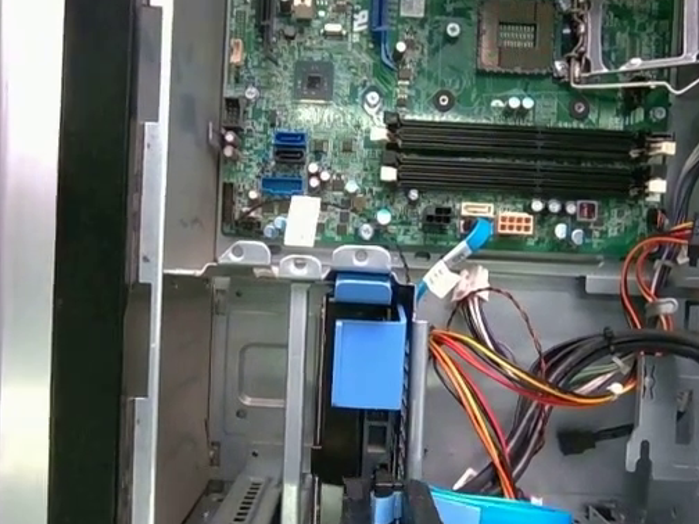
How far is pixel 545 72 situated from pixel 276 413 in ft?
0.793

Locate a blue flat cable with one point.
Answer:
(501, 517)

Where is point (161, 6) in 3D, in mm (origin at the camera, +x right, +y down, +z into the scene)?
(-52, -70, 154)

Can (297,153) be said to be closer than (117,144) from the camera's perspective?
No

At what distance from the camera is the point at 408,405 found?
0.170m

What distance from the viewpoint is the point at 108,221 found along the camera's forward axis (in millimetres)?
146

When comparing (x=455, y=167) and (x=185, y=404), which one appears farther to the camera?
(x=455, y=167)

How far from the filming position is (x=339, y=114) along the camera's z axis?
30.3 centimetres

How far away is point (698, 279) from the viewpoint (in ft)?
0.844

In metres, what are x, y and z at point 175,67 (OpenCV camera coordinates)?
(-0.072, -0.081, 0.232)

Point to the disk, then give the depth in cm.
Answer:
(369, 359), 16.0 cm

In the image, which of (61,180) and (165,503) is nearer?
(61,180)

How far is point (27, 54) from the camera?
0.326m

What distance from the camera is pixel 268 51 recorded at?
0.992 feet

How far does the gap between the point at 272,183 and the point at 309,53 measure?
0.245ft

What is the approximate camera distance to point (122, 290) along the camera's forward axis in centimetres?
14.6

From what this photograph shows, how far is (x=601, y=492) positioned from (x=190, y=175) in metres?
0.286

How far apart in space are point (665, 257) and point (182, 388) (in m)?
0.256

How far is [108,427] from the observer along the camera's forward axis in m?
0.144
